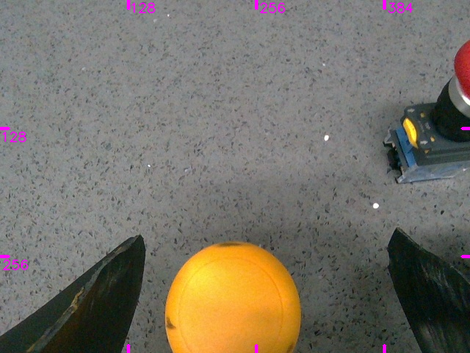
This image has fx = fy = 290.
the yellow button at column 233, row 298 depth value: 8.1 cm
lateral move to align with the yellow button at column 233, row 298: left by 0.9 cm
